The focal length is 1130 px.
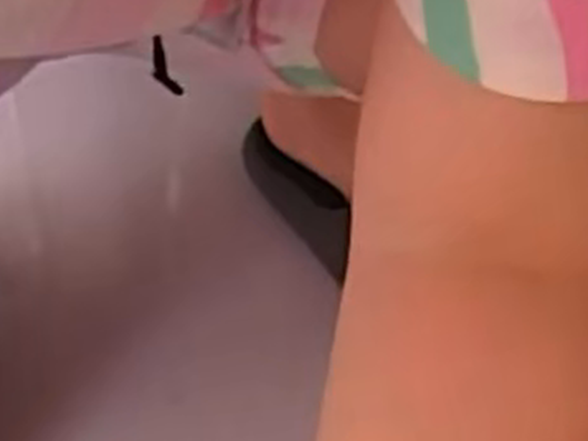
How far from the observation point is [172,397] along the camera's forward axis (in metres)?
0.635

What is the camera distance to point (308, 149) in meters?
0.680

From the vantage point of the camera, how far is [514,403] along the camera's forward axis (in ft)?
0.912

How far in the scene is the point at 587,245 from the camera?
0.277 m

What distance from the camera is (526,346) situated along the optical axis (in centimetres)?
27.9

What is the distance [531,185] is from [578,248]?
0.066 ft

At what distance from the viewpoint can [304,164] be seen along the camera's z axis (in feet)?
2.271

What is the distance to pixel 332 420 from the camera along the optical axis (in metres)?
0.318

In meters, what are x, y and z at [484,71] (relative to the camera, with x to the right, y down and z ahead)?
(0.045, -0.035, 0.262)

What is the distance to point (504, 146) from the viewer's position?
27.8 cm

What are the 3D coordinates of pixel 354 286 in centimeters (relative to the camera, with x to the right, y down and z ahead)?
(1.8, 1.9, 33.1)

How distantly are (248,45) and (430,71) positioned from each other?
17.9cm

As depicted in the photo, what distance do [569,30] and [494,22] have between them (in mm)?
17

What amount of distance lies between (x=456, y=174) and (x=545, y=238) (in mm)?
30

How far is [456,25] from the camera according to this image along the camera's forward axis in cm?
26.3

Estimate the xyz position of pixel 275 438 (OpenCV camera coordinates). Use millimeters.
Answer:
(-9, 115, 604)
